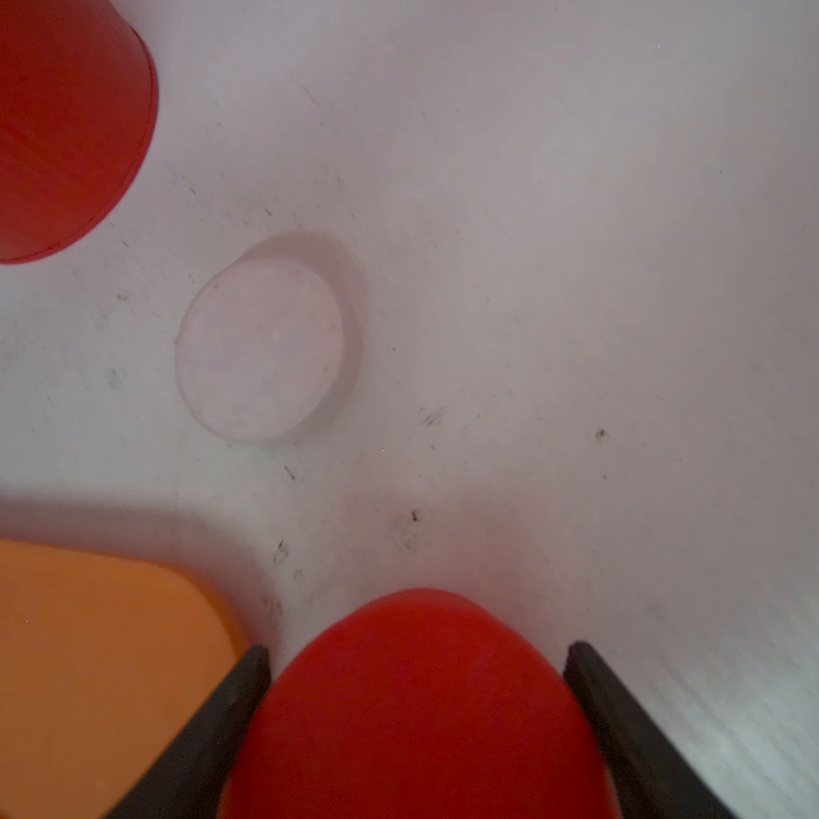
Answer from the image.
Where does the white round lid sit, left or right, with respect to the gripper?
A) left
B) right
A
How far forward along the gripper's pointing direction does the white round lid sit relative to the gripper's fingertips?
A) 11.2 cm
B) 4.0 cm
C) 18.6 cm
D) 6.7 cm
D
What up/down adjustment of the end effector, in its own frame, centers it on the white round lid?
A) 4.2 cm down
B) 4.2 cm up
B
